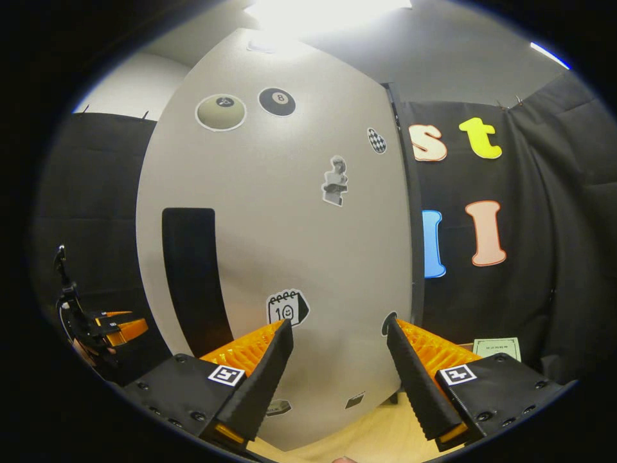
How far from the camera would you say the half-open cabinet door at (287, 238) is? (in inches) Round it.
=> 7 inches.
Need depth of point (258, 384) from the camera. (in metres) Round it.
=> 0.07 metres.
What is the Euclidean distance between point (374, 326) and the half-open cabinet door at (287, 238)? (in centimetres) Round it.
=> 20 centimetres.
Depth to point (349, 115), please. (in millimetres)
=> 247 millimetres.
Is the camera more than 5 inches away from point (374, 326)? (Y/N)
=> Y.
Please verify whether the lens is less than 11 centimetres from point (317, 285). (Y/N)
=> N.
